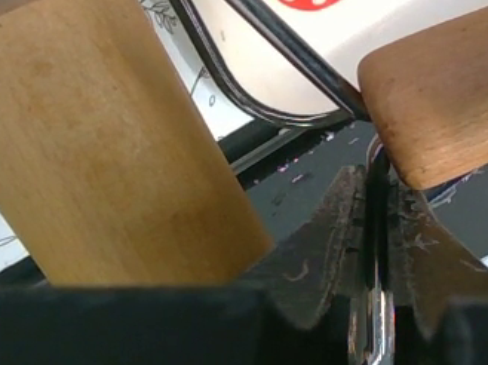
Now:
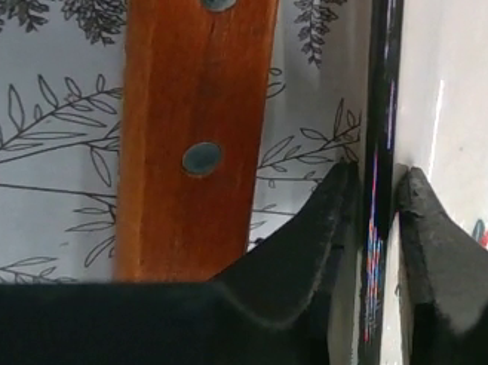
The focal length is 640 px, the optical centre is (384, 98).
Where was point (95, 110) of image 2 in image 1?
out of view
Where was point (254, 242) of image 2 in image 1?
out of view
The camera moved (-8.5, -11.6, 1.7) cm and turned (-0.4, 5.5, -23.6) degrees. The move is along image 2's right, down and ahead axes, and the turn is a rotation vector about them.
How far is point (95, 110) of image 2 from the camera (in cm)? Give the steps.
Match in image 1: out of view, so can't triangulate
Depth by eye ≈ 11.4 cm
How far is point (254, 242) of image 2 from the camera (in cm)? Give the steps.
Match in image 1: out of view, so can't triangulate
Depth by eye ≈ 15.0 cm
